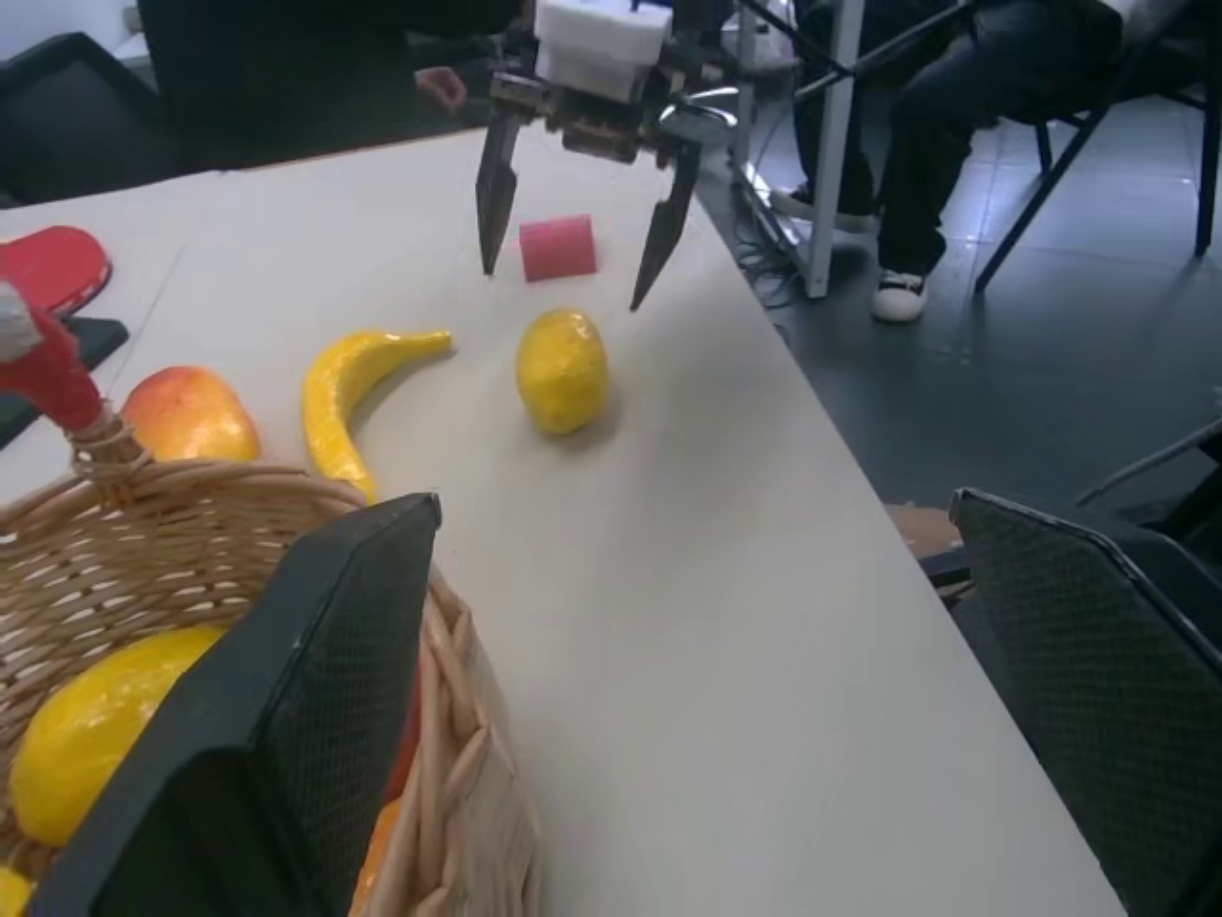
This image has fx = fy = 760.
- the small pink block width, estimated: 4.6 centimeters
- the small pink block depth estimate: 48.4 centimeters
